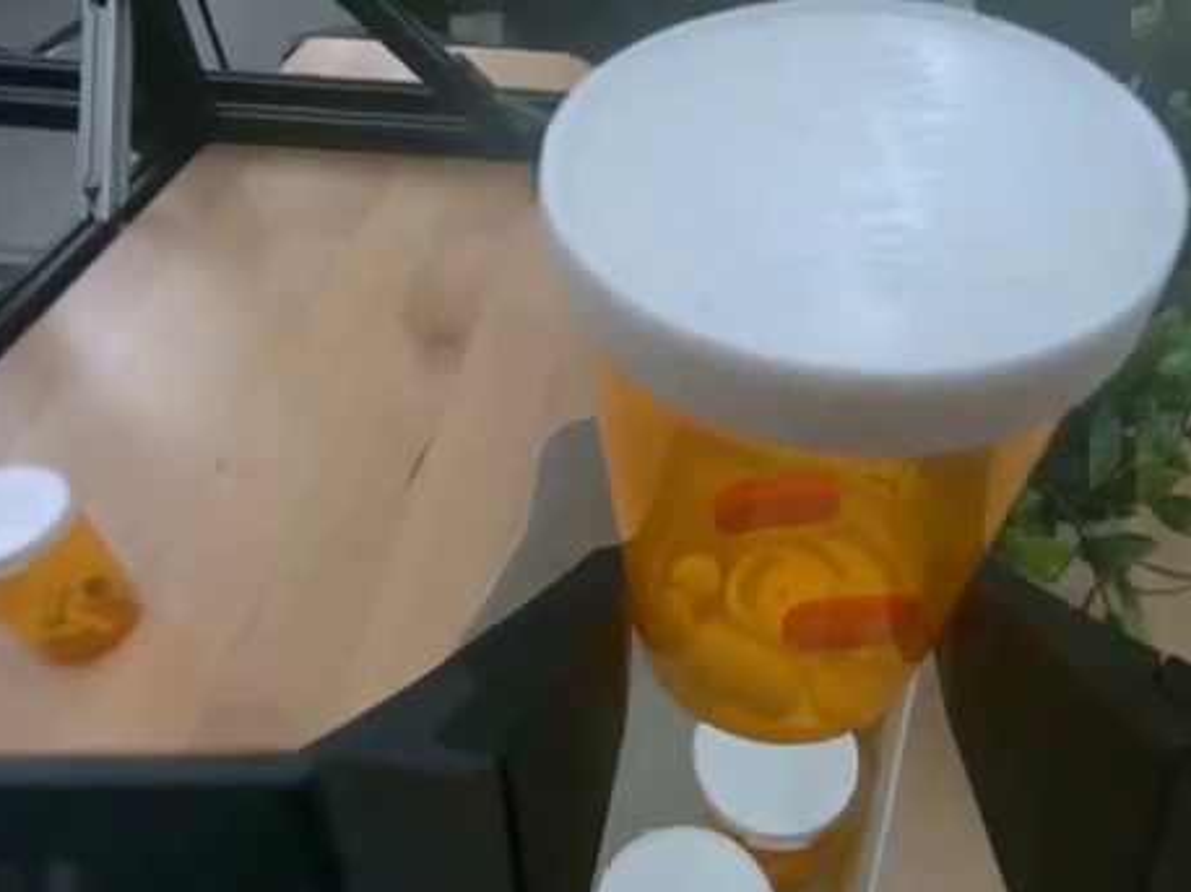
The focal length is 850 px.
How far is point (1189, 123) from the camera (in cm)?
30.3
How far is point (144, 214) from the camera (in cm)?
54.4
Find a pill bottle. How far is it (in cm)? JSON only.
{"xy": [3, 534], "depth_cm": 28.0}
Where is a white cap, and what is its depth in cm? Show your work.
Position in the image: (864, 193)
Edge pixels: (547, 227), (1187, 227)
Apparent size = 1187 − 547 = 640 px
True size ≈ 4.5 cm
Depth = focal length × true size / apparent size = 850 × 4.5 / 640 = 6.0 cm
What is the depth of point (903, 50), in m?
0.071
